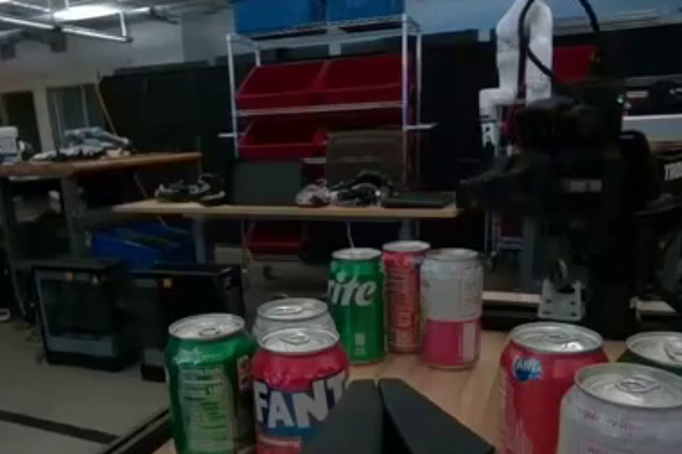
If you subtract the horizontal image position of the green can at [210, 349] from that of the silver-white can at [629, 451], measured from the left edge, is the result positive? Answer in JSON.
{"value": "yes"}
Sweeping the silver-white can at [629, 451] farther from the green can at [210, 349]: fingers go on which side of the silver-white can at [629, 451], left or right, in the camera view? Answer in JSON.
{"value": "left"}
